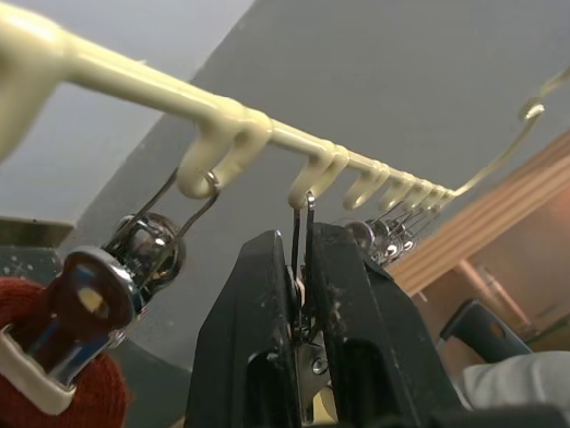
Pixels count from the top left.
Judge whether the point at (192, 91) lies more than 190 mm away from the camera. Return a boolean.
False

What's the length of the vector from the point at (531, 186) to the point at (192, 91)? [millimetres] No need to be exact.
Approximately 445 mm

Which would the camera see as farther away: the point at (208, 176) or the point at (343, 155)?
The point at (343, 155)

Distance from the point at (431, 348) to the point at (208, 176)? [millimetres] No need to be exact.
Approximately 55 mm

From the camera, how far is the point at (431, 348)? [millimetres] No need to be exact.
Approximately 65 mm

